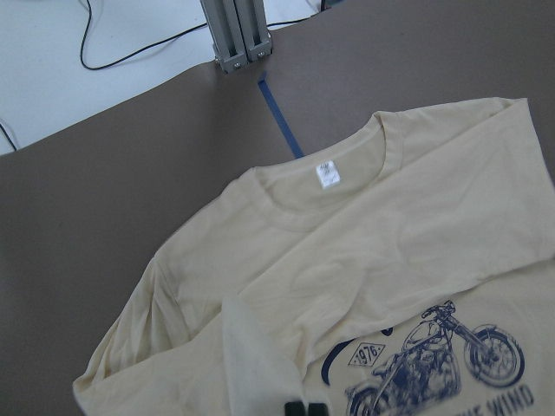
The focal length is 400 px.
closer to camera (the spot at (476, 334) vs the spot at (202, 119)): The spot at (476, 334)
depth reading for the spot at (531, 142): 0.43m
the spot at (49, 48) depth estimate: 0.67m
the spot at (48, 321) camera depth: 0.43m
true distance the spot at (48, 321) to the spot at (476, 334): 0.43m
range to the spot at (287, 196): 0.44m
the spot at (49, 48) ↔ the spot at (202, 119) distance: 0.39m
